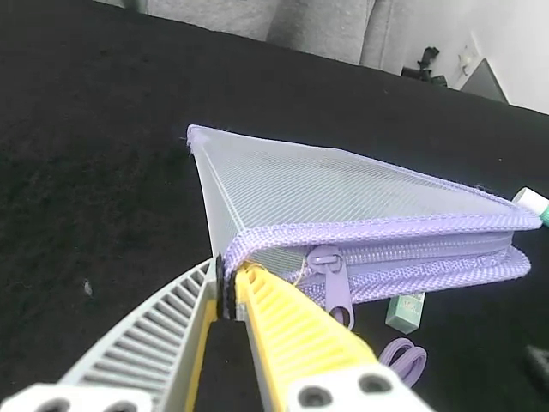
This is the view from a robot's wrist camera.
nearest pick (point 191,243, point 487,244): point 487,244
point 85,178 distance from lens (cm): 27.3
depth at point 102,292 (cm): 22.7
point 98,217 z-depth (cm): 25.6
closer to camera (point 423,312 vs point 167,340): point 167,340
